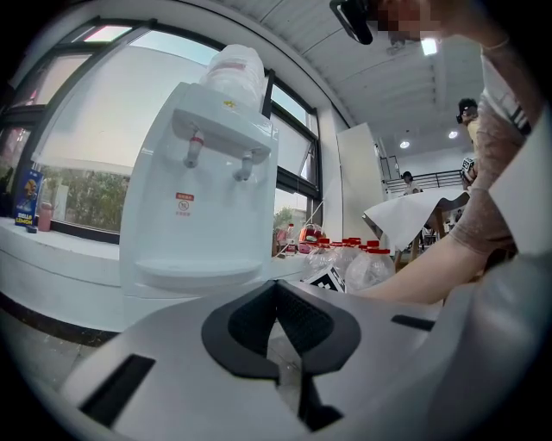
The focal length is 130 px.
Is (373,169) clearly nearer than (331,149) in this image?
Yes

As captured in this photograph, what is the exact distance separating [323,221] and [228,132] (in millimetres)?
1403

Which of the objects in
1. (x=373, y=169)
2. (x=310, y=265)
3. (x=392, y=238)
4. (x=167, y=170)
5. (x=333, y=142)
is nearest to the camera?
(x=167, y=170)

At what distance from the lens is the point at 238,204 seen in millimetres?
286

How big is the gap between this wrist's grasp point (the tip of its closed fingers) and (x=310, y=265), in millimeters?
724

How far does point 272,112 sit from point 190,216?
1.492 meters

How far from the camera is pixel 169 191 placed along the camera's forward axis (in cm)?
19.6

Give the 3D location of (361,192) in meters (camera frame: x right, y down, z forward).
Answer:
(0.880, -0.264, 1.169)

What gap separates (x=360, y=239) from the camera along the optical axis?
0.908 meters

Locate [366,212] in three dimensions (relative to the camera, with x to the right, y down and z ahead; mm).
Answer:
(506, -33, 638)

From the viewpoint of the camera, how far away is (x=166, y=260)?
0.602 feet

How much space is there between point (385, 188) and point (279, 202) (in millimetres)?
1224

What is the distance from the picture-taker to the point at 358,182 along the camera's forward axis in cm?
120.0

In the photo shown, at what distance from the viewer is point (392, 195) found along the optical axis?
5.590 ft

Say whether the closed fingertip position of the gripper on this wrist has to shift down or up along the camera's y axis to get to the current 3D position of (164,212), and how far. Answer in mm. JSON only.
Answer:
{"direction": "up", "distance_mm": 64}

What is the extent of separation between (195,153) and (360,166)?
1512mm

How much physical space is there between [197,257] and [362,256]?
2.167 feet

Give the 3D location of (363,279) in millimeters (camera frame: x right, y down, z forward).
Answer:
(382, 266, 470)

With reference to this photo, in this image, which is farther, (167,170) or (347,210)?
(347,210)

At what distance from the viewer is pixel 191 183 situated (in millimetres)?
224

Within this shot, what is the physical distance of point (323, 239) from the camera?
75.5 centimetres

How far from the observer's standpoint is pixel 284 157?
1.297m

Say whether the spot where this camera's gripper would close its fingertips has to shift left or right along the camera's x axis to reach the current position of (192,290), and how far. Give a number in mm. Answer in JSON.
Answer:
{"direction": "left", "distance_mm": 149}

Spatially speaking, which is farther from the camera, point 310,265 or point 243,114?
point 310,265

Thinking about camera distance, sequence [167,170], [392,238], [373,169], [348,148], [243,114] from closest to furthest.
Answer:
1. [167,170]
2. [243,114]
3. [392,238]
4. [373,169]
5. [348,148]

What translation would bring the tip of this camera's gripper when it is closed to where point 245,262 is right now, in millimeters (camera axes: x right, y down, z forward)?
(-72, 41, 156)

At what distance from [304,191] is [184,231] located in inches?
50.08
